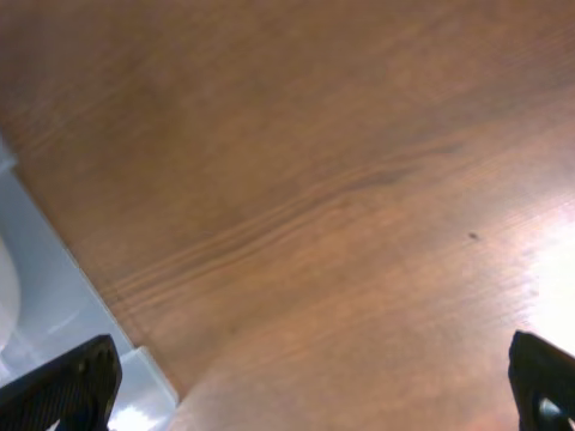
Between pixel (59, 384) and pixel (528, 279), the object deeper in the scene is pixel (528, 279).
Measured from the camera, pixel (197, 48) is 32 cm away.
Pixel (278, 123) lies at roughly 32 cm from the camera.
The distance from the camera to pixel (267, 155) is 32 cm.
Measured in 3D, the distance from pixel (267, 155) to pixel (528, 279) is 24 cm.
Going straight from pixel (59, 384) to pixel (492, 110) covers 31 cm.
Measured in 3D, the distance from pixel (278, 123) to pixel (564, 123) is 22 cm.
